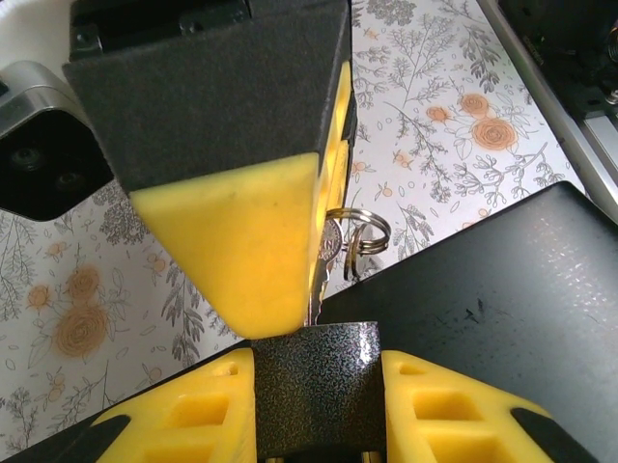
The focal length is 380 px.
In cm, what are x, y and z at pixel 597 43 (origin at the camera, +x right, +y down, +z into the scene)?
(27.7, -18.3, 36.2)

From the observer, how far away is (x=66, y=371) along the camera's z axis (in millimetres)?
287

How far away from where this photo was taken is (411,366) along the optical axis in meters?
0.082

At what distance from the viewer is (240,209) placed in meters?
0.064

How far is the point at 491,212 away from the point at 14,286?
417 mm

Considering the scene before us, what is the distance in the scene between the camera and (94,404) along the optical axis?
27.3 centimetres

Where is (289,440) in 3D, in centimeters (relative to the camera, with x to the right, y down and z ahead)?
(-0.5, 4.5, 8.0)

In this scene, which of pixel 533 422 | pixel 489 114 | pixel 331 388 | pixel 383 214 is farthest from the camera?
pixel 489 114

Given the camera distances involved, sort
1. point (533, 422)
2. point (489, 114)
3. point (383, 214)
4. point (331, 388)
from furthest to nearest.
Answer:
point (489, 114), point (383, 214), point (331, 388), point (533, 422)

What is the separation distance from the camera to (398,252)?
0.306m

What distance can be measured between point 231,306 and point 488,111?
372 mm

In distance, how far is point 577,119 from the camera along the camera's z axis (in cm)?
35.2

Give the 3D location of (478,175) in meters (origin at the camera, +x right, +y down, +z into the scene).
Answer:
(0.148, -0.051, 0.333)

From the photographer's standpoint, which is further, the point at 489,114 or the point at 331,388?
the point at 489,114

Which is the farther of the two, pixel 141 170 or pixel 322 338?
pixel 322 338

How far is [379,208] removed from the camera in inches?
12.83

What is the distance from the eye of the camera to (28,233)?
1.155 ft

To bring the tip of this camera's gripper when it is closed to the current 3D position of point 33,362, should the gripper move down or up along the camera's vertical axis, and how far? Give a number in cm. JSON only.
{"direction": "down", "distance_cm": 6.8}

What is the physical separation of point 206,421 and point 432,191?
295mm

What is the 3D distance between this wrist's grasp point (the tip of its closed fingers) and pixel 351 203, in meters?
0.247

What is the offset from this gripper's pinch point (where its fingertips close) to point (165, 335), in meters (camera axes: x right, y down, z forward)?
(-0.116, 0.046, 0.199)

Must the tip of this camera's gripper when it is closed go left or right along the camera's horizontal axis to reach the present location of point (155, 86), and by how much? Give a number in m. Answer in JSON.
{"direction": "left", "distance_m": 0.030}

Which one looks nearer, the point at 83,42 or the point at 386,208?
the point at 83,42

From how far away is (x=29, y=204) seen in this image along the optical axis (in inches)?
5.19

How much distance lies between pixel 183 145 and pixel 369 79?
380 mm

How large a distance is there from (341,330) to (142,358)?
0.252 meters
